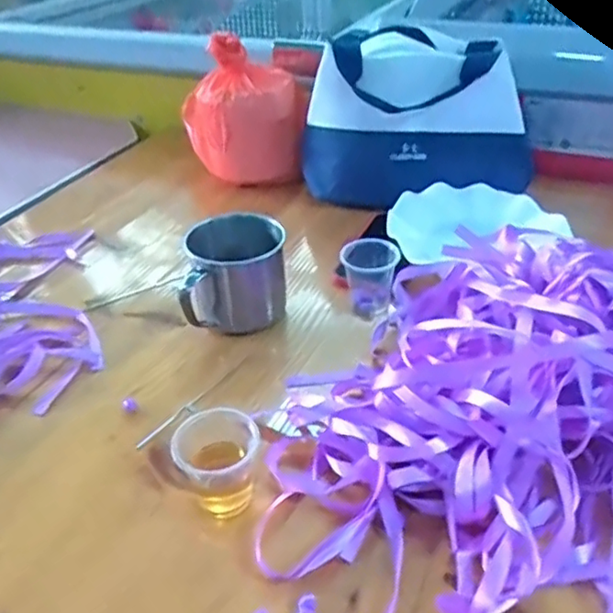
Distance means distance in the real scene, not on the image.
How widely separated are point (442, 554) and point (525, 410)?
0.329ft

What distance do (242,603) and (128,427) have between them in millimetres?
166

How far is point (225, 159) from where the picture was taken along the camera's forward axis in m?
0.749

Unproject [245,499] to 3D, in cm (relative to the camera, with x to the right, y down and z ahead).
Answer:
(-3.9, 12.3, 38.9)

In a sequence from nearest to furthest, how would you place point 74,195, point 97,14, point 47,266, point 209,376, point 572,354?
point 572,354 → point 209,376 → point 47,266 → point 74,195 → point 97,14

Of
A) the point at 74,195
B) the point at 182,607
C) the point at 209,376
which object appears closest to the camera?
the point at 182,607

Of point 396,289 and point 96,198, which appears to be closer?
point 396,289

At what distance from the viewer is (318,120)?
68.2 centimetres

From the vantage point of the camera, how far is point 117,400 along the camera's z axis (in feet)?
1.525

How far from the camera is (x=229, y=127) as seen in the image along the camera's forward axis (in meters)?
0.730

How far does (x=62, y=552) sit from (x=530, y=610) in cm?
27.0

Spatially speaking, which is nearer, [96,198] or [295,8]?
[96,198]

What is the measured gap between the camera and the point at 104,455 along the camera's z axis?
42.7 cm

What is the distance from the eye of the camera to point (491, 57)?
66.9 centimetres

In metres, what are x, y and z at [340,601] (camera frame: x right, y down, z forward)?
(0.019, 0.161, 0.334)

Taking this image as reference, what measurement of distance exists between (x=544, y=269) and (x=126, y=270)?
0.412m

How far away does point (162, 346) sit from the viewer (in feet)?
1.706

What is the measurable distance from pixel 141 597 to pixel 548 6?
4.328 ft

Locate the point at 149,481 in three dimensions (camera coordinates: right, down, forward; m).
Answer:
(-0.104, 0.116, 0.405)

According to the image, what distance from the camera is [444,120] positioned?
0.671 metres

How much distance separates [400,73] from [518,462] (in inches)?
17.96

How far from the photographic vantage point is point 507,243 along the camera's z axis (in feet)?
1.731

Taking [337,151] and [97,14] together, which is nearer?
[337,151]
